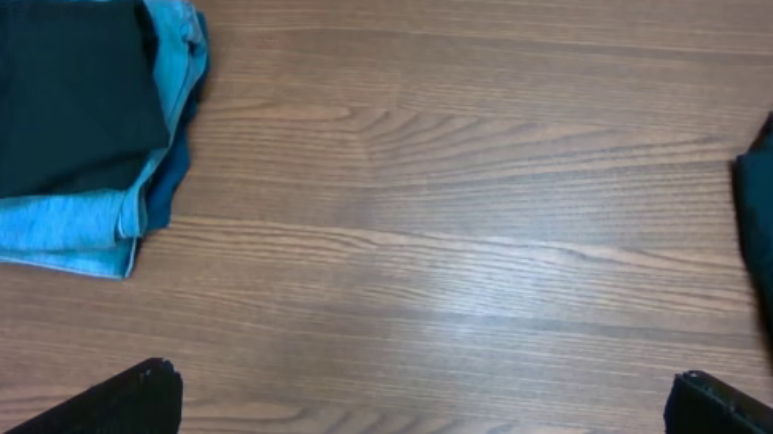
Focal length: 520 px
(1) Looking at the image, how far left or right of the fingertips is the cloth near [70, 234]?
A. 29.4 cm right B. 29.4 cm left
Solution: B. 29.4 cm left
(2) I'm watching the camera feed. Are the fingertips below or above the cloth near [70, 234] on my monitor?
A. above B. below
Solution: B. below
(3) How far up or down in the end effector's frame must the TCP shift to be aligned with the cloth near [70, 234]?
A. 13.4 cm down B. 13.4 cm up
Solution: A. 13.4 cm down
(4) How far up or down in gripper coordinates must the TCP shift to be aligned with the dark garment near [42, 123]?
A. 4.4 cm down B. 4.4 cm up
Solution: A. 4.4 cm down
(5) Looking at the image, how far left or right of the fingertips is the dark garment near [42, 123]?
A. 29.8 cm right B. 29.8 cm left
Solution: B. 29.8 cm left
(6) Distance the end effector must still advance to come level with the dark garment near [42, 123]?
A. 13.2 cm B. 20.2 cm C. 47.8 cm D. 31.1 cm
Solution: D. 31.1 cm
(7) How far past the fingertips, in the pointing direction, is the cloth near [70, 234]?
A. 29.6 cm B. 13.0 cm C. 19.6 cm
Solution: A. 29.6 cm
